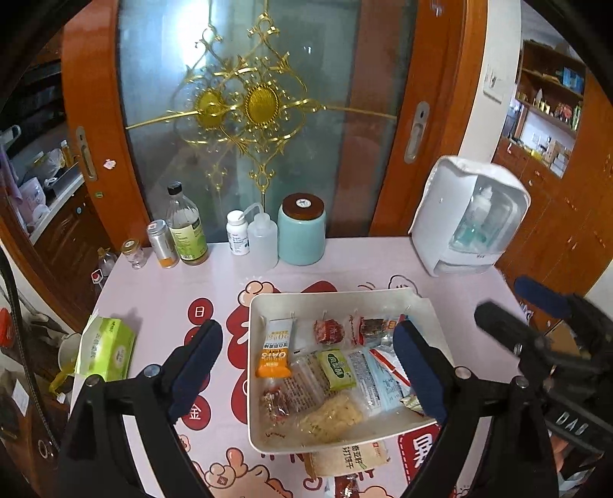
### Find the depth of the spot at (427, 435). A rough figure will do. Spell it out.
Twenty-eight centimetres

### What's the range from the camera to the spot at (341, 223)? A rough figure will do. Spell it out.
Sixty-four centimetres

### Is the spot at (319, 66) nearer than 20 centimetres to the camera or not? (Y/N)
N

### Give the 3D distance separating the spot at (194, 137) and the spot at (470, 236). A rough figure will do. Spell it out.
Sixty-five centimetres

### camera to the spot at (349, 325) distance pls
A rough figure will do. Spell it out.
Forty-one centimetres

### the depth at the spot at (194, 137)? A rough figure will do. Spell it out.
Forty-one centimetres

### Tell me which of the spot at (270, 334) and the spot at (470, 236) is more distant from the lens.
The spot at (470, 236)

